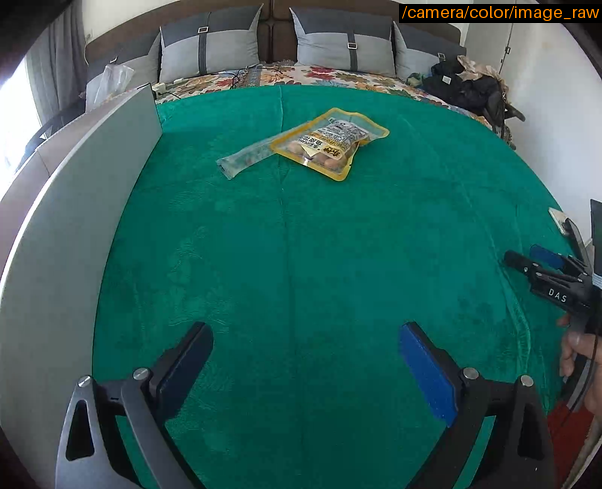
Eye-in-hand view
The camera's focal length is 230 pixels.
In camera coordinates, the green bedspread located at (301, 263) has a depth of 17.8 cm.
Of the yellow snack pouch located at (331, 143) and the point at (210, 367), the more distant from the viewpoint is the yellow snack pouch located at (331, 143).
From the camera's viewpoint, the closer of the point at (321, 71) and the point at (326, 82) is the point at (326, 82).
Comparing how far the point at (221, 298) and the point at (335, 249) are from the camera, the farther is the point at (335, 249).
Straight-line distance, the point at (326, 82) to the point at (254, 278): 86.9 cm.
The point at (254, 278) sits 16.9 cm from the camera.
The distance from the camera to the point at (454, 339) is 14.7 cm.
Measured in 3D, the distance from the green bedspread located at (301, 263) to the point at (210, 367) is 10.2 cm.
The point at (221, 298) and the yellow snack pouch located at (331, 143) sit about 20.1 cm from each other.
